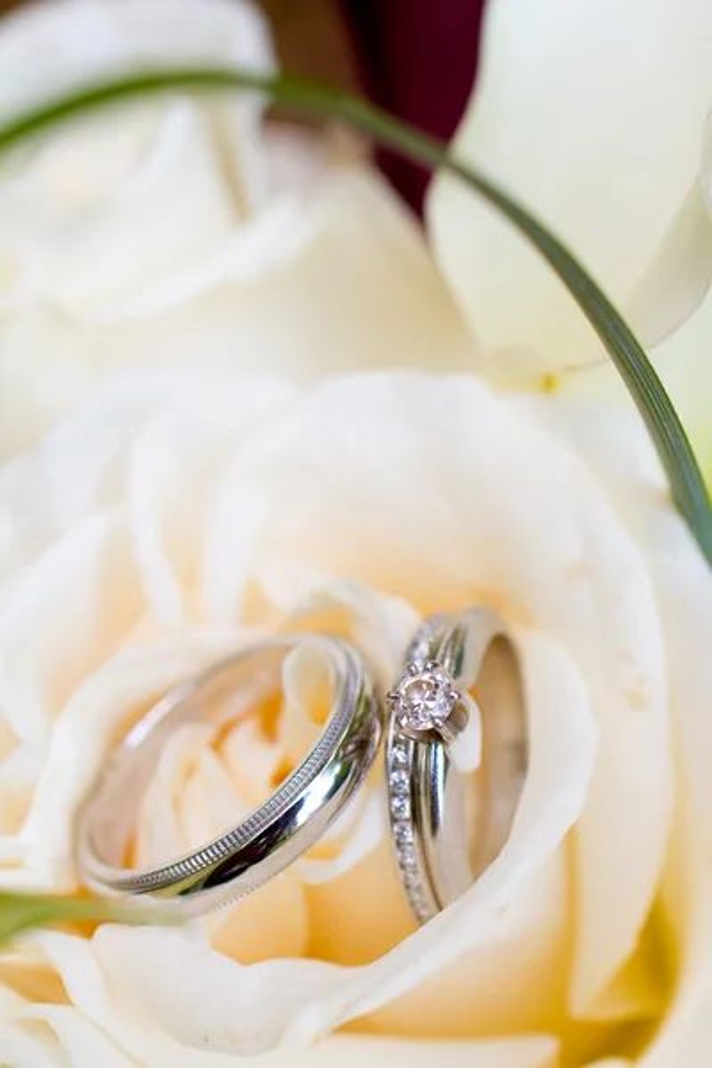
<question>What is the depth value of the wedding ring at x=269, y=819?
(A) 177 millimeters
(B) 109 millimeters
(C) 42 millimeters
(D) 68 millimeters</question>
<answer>(B)</answer>
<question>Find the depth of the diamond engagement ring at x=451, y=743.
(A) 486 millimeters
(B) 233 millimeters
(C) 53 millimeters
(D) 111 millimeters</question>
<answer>(D)</answer>
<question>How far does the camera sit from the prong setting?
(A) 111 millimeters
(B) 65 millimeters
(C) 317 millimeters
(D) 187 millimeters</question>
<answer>(A)</answer>
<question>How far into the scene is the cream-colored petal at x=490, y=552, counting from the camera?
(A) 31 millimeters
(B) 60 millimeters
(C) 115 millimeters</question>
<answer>(C)</answer>
